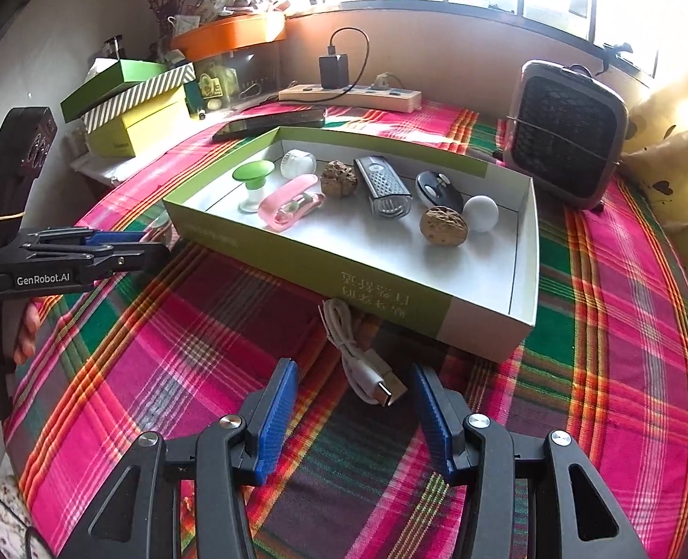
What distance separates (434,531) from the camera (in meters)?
0.08

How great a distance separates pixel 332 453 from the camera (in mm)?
106

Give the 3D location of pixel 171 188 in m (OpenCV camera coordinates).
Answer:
(-0.197, -0.105, 0.277)

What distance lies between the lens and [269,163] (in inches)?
8.27

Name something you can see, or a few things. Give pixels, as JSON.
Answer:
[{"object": "coiled white USB cable", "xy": [357, 358]}]

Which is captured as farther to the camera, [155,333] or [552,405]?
[155,333]

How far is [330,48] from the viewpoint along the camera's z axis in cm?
39.6

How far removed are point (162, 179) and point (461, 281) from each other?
1.154 ft

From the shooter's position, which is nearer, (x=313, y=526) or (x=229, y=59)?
(x=313, y=526)

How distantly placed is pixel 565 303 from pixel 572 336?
25 millimetres

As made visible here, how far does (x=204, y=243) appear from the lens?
189 millimetres

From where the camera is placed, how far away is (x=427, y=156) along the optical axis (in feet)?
0.71

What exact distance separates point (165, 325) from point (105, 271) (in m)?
0.05

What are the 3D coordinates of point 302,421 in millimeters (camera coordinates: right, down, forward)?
(-18, 62, 116)

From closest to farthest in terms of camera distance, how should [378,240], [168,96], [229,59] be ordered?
1. [378,240]
2. [168,96]
3. [229,59]

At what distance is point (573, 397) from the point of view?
107 millimetres

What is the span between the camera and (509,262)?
0.17 metres

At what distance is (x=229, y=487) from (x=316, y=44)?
0.75 meters
